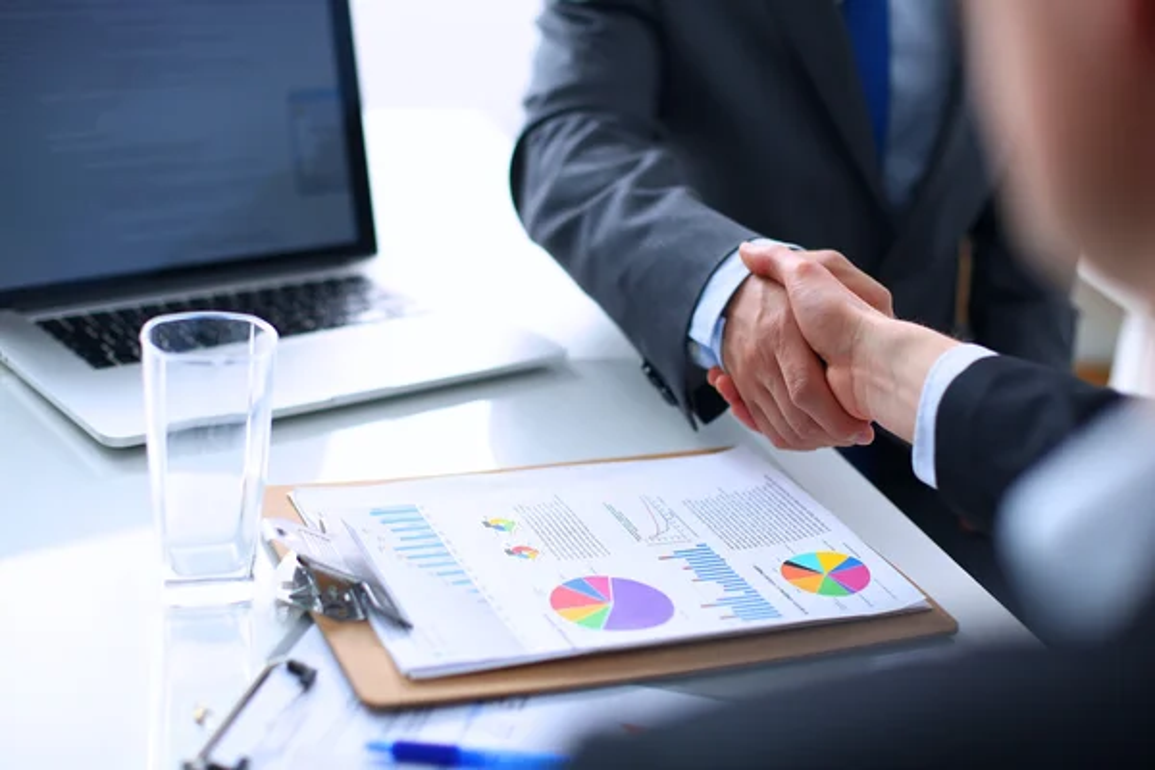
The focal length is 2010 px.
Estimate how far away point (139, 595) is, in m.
0.948
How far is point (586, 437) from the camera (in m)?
1.128
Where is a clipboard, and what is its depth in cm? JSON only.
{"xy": [593, 667], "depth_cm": 88.9}
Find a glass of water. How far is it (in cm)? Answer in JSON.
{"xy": [206, 447], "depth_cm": 94.4}
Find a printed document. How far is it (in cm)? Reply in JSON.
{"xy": [607, 559], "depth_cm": 96.5}
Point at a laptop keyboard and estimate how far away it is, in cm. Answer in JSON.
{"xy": [258, 303], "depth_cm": 126.5}
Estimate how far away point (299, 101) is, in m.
1.314
